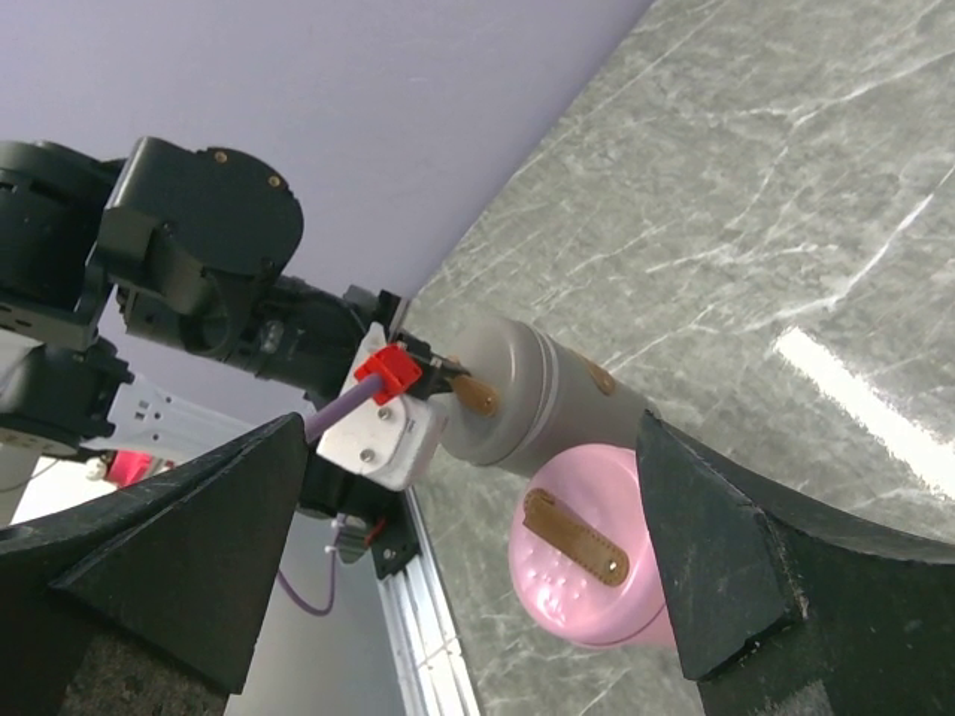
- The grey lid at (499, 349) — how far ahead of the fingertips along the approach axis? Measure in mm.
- 183 mm
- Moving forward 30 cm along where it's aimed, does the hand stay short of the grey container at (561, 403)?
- no
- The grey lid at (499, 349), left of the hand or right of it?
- right
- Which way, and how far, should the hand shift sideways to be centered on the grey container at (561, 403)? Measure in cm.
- 5.3 cm right
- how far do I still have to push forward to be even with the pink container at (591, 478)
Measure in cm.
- 7.7 cm
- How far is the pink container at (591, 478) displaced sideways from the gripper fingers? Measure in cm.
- 6.2 cm right
